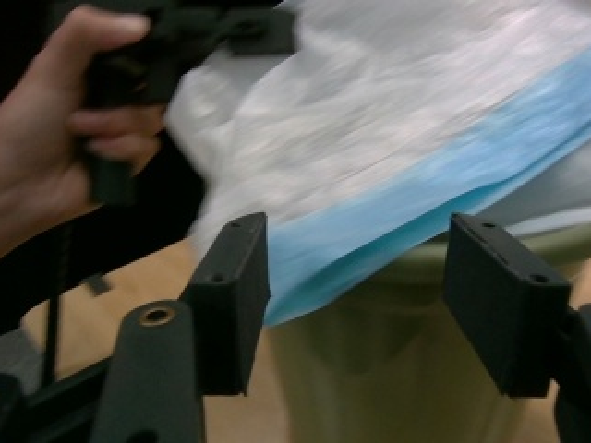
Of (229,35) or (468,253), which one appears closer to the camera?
(468,253)

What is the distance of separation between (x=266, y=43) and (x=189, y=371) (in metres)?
0.195

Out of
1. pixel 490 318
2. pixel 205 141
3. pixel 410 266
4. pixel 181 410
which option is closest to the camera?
pixel 181 410

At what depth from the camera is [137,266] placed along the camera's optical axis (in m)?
0.515

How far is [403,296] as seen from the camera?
0.156m

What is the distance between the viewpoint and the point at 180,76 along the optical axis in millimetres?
227

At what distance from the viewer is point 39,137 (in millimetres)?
216

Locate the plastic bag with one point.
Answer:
[412, 120]

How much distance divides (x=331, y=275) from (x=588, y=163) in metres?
0.114

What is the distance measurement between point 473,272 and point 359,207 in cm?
6.9

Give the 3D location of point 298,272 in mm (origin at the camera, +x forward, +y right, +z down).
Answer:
(148, 1, 19)

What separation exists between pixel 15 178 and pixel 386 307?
20.0 centimetres

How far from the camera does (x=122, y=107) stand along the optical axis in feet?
0.752

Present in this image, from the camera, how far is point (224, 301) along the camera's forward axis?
75 millimetres

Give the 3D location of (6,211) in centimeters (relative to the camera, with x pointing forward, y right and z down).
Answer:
(22.3, -15.3, -0.5)

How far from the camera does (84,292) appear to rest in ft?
1.555

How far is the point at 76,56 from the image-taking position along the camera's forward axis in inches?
8.18
